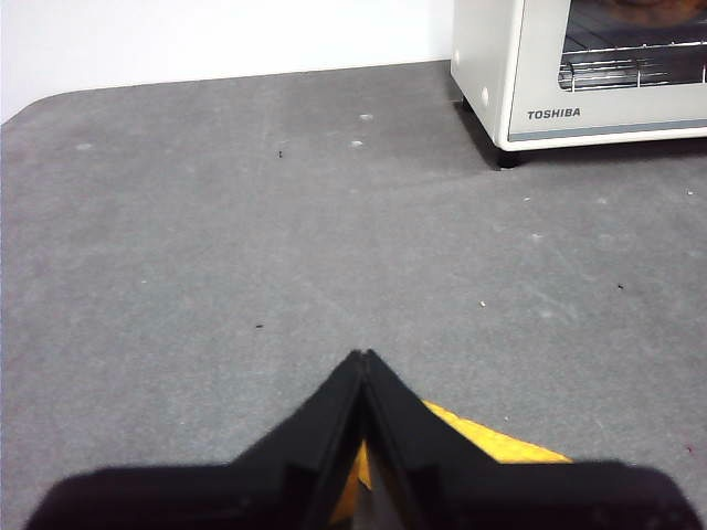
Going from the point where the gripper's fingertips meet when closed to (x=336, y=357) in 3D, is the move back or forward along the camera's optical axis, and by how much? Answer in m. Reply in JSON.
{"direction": "forward", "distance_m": 0.151}

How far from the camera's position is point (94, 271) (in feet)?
1.158

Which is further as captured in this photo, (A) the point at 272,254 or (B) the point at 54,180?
(B) the point at 54,180

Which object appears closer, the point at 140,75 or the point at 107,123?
the point at 107,123

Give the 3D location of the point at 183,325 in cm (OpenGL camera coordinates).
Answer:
(-10.7, -3.6, -30.3)

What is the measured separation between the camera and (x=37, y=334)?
0.997 feet

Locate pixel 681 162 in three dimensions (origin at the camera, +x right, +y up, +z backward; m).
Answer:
(0.268, 0.086, -0.424)

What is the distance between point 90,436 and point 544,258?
0.281 metres

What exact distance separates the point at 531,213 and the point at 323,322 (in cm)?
18.5

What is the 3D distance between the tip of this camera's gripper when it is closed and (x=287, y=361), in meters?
0.159

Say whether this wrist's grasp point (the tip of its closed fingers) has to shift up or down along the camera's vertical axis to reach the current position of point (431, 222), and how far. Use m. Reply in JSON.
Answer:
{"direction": "up", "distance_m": 0.062}

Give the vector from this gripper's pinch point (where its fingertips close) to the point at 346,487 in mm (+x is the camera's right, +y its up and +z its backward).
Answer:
(-4, -19, 13)

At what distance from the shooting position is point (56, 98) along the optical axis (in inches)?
27.06

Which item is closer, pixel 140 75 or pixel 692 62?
pixel 692 62

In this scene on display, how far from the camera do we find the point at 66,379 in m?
0.273

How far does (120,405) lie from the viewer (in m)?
0.257

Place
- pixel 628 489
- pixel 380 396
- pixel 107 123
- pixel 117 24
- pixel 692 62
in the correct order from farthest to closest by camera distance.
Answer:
pixel 117 24
pixel 107 123
pixel 692 62
pixel 380 396
pixel 628 489

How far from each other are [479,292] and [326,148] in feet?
0.840

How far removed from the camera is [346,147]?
499mm

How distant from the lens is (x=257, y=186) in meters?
0.442

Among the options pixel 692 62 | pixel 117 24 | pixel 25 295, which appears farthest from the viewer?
pixel 117 24

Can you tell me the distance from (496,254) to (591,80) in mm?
158

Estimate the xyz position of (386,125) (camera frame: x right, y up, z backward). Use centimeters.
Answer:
(2.6, 15.1, -53.8)

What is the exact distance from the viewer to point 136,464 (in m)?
0.229

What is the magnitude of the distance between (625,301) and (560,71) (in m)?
0.182

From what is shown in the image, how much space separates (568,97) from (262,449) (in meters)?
0.381

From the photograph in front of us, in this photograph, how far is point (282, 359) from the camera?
27.5cm
